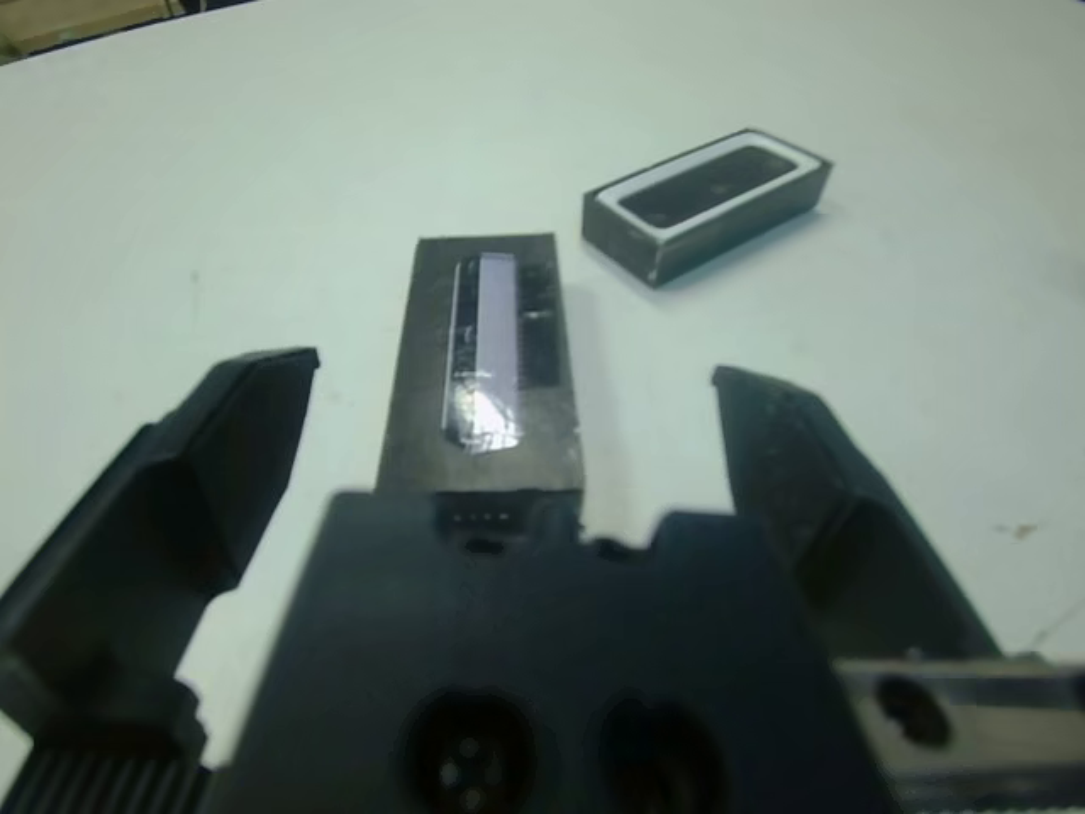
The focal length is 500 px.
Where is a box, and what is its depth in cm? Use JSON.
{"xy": [665, 219], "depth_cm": 20.1}
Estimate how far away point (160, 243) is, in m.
0.241
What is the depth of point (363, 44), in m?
0.408
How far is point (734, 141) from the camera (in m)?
0.239
